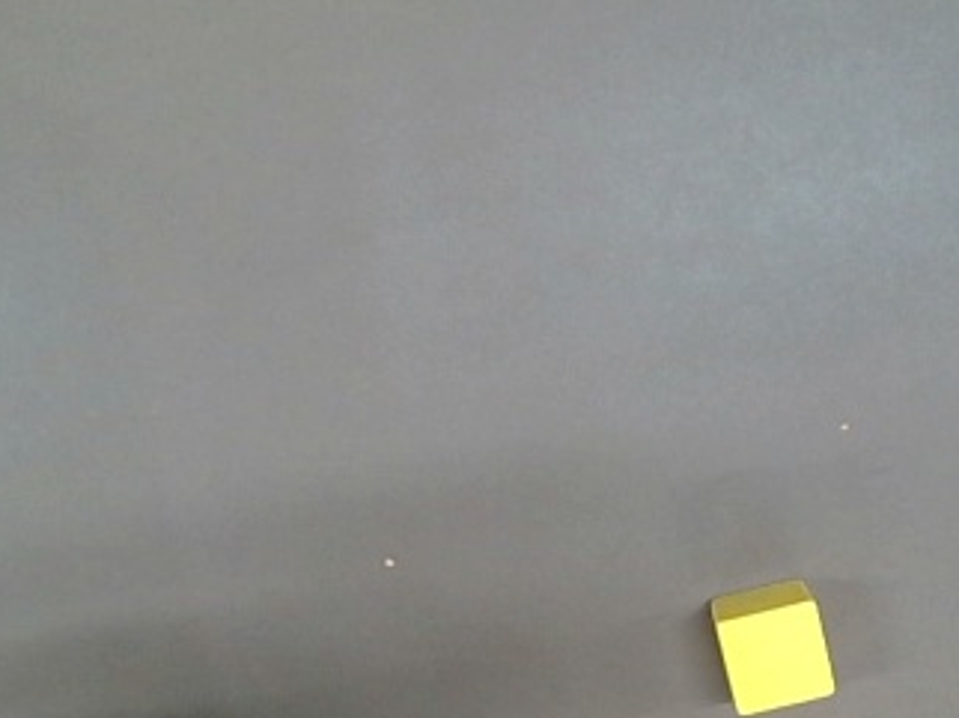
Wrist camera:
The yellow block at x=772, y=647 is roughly 2in across.
